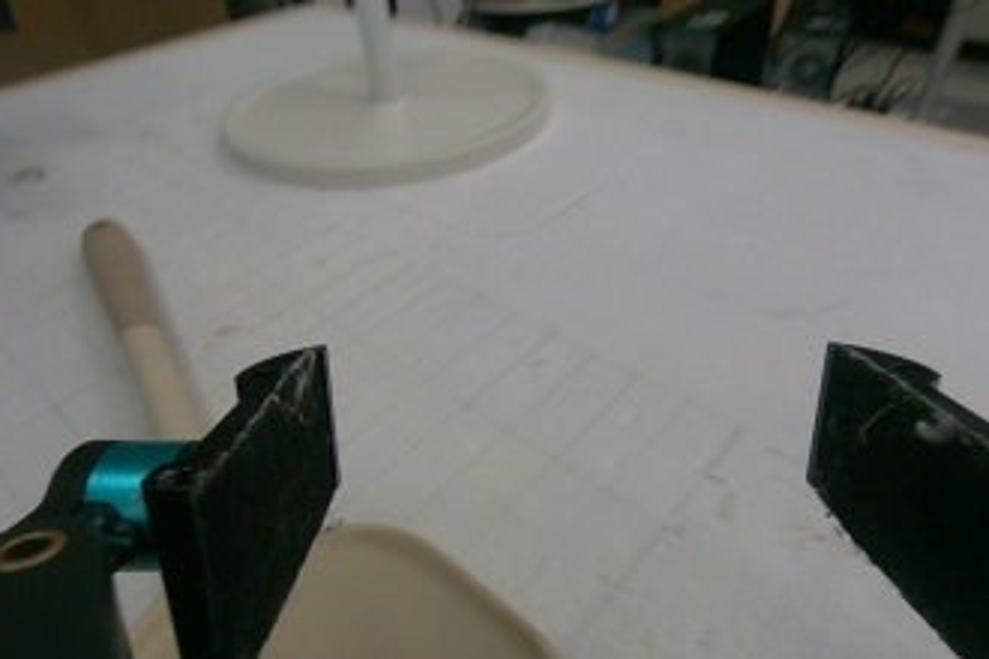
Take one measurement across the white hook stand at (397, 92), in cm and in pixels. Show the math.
Real span ≈ 19.8 cm
Edge pixels: (253, 92), (543, 92)
Apparent span = 543 − 253 = 290 px
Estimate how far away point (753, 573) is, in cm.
17.3
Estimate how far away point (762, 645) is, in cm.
15.9
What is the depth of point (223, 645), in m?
0.066
